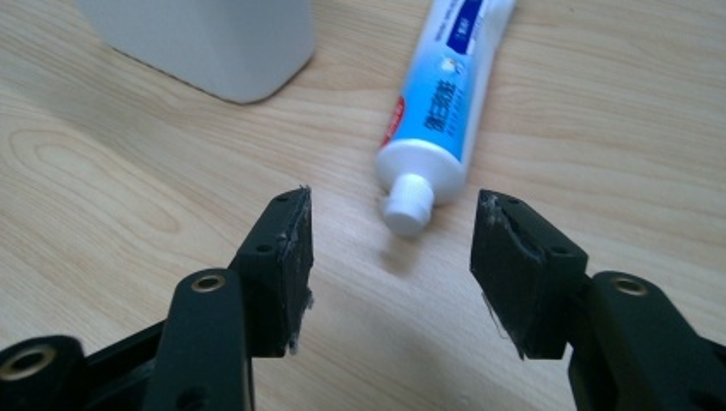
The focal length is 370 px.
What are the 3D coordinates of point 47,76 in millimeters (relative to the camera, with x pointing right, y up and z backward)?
(-195, 80, -229)

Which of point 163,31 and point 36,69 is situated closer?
point 163,31

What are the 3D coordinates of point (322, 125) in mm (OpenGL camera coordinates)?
(-21, 42, -198)

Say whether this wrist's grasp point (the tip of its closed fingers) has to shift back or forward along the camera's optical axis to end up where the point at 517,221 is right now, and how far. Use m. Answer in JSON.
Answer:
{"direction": "back", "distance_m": 0.028}

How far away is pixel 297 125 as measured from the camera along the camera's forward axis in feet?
0.653

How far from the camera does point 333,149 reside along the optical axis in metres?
0.189

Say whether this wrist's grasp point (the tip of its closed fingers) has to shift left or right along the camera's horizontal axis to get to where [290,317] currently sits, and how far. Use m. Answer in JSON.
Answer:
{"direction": "left", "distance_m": 0.024}

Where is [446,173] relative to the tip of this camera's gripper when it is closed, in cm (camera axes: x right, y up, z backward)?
(2.3, 1.9, -3.1)

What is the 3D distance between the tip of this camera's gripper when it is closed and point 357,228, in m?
0.054

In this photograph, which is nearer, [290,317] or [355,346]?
[290,317]

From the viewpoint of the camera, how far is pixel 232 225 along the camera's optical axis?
0.550 feet

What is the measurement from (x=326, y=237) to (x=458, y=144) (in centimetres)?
6.7

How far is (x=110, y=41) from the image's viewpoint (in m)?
0.233

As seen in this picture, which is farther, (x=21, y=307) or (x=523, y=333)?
(x=21, y=307)

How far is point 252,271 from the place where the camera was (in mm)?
73

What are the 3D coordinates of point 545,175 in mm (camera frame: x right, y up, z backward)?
(87, 14, -177)

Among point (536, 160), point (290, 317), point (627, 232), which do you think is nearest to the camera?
point (290, 317)

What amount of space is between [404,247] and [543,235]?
3.32 inches

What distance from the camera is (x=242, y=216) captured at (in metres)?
0.170

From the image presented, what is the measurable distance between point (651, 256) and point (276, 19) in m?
0.200

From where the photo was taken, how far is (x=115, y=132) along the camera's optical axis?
20.1cm

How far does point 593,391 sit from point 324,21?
0.253m

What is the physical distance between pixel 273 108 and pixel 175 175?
62mm

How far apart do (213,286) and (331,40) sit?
210 mm

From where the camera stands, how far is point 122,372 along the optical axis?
6.3 cm

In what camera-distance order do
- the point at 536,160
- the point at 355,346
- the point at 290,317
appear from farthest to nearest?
the point at 536,160 > the point at 355,346 > the point at 290,317

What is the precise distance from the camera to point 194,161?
188 millimetres
